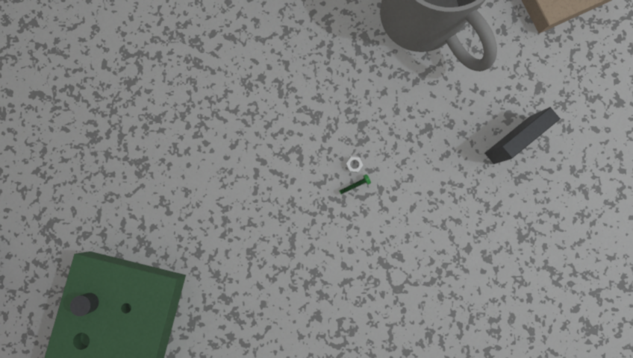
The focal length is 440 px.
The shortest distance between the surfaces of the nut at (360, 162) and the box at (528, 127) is 4 inches.
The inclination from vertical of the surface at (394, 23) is 2 deg.
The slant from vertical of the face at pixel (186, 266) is 90 deg.
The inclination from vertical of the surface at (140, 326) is 90 deg.
